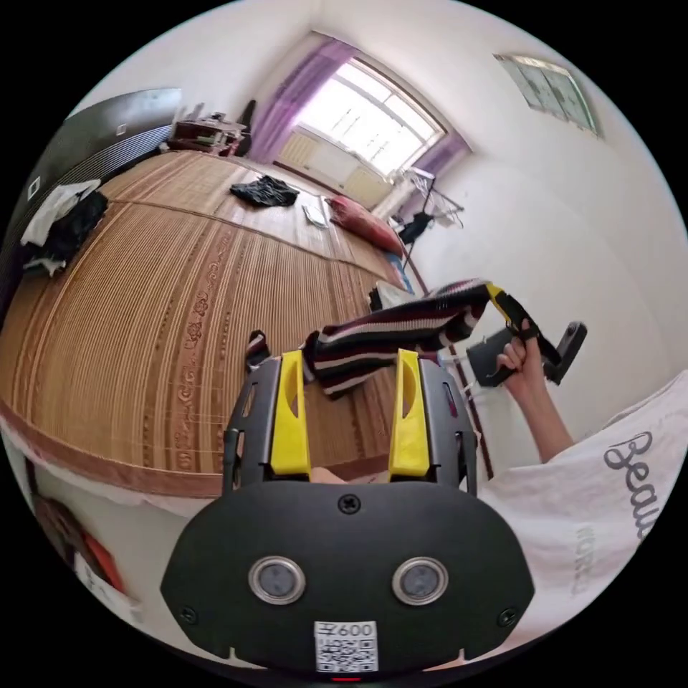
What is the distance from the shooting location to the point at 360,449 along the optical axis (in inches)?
31.43

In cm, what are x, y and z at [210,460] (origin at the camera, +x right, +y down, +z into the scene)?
(-40.9, 33.1, 47.2)

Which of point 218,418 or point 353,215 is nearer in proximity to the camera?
point 218,418

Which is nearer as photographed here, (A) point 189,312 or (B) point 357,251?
(A) point 189,312

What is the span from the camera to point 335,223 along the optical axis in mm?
1622

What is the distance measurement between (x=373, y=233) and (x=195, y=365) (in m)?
1.86

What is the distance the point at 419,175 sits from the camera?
9.511 ft

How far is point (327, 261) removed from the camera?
51.49 inches

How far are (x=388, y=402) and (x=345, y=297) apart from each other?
65.6 cm

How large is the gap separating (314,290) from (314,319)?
0.21 m

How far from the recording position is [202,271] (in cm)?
72.8

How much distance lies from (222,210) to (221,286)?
2.166 ft

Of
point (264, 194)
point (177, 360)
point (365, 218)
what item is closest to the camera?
point (177, 360)

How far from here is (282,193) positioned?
141.3 cm

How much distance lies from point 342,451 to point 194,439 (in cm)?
54.4

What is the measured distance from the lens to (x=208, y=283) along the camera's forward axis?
0.73 m

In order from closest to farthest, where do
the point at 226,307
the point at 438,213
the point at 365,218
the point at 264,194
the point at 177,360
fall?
the point at 177,360, the point at 226,307, the point at 264,194, the point at 365,218, the point at 438,213

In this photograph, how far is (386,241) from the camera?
1.90 metres

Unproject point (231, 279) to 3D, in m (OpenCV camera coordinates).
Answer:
(-0.522, -0.321, 0.807)

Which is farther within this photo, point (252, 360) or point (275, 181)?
point (275, 181)

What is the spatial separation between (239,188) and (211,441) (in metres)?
1.66

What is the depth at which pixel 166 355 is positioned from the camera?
52.1 cm

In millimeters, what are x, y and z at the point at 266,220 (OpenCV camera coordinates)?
(-539, -874, 1139)
